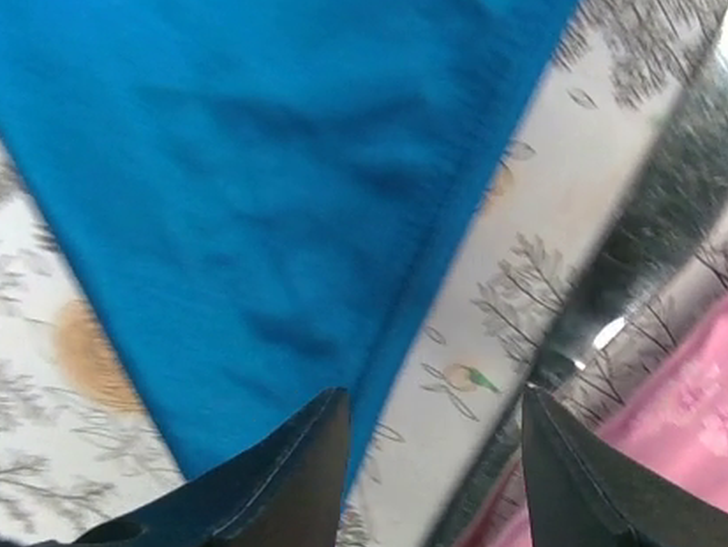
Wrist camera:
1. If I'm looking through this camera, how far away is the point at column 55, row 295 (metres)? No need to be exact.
About 0.23 m.
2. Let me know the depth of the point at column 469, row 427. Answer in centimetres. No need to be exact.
I'd estimate 20 cm.
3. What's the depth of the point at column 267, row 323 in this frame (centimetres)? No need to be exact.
21 cm.
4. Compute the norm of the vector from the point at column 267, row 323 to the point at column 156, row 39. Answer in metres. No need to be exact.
Somewhere around 0.08 m.
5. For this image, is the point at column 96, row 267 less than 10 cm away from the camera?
Nope
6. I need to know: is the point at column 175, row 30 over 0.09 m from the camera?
Yep
